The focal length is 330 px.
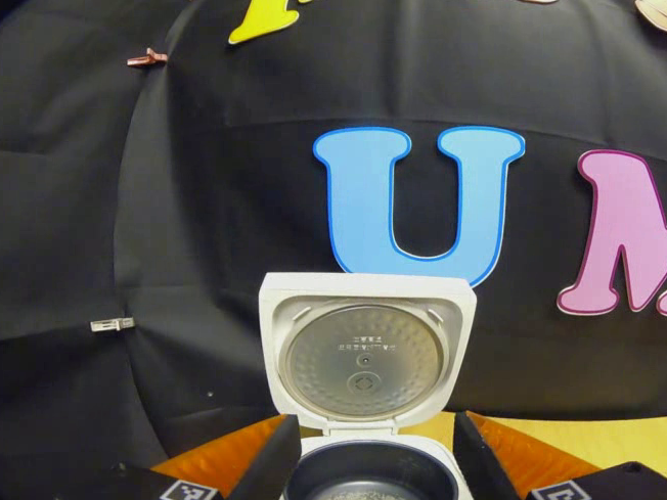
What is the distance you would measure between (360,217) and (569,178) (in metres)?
0.349

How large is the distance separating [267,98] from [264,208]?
250 mm

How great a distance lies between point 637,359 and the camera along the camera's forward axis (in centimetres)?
38.1

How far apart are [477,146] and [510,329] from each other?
0.353 m

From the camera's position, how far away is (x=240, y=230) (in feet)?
2.212

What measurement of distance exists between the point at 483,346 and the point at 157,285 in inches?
28.20

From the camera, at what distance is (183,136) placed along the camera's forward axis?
0.677m

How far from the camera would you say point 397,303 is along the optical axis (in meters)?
0.339

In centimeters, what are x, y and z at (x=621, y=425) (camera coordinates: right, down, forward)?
(64.0, 45.0, 41.4)

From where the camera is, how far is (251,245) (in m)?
0.674

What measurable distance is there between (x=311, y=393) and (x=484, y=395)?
397mm

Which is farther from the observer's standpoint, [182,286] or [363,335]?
[182,286]

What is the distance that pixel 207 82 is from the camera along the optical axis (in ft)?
2.071

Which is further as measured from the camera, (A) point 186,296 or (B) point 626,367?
(A) point 186,296

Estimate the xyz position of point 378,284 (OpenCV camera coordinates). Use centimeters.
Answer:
(4.6, 4.1, 33.4)

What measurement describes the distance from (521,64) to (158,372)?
3.373 feet

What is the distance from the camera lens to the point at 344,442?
369 mm

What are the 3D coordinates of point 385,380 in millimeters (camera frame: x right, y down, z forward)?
(63, 190, 383)

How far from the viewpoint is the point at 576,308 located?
1.389 ft

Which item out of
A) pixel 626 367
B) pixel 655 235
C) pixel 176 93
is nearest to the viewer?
pixel 655 235

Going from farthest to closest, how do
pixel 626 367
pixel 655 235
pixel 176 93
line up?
pixel 176 93
pixel 626 367
pixel 655 235

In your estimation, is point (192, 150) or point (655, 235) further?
point (192, 150)

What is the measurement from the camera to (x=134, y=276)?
2.158ft
